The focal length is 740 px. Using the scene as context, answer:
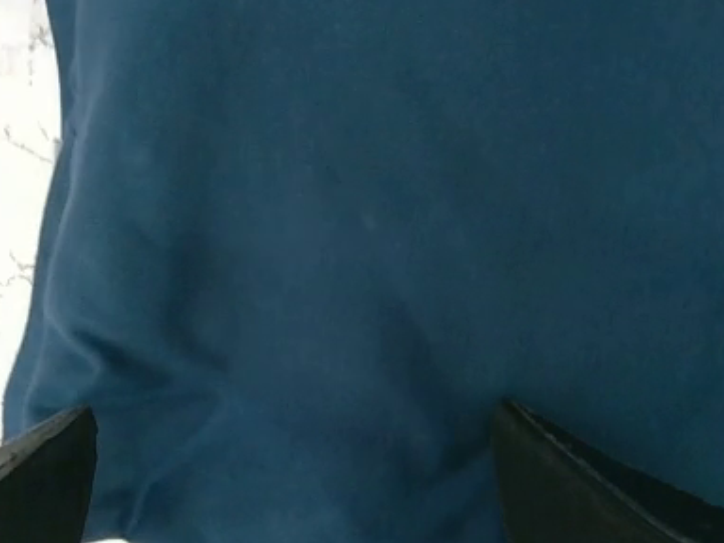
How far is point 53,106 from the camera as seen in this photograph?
0.221 metres

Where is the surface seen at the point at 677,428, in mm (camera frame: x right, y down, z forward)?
(53, 27, 128)

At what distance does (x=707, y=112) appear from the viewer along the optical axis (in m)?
0.125

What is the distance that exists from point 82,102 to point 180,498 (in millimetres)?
99

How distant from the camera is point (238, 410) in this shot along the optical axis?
173 mm

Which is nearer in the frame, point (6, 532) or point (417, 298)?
point (6, 532)

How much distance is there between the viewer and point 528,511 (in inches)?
5.00

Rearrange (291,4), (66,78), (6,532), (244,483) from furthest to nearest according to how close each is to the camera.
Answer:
1. (66,78)
2. (244,483)
3. (291,4)
4. (6,532)

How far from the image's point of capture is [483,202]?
141mm

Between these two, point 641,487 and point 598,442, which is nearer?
point 641,487

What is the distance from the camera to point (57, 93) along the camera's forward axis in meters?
0.219

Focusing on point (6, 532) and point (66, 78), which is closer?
point (6, 532)

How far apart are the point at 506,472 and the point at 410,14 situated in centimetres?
8.7

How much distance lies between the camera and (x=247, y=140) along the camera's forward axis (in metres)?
0.158

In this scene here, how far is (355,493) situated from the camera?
0.161m

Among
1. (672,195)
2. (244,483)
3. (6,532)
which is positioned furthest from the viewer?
(244,483)

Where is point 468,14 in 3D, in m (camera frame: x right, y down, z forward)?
(0.018, -0.045, 0.136)

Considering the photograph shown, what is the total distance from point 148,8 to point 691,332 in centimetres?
12.2

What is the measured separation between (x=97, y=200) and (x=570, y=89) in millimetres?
102

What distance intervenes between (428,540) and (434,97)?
91 mm

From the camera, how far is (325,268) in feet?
0.516

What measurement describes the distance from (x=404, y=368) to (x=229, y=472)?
0.054 m

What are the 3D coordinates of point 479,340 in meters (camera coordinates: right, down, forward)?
(0.022, 0.013, 0.144)
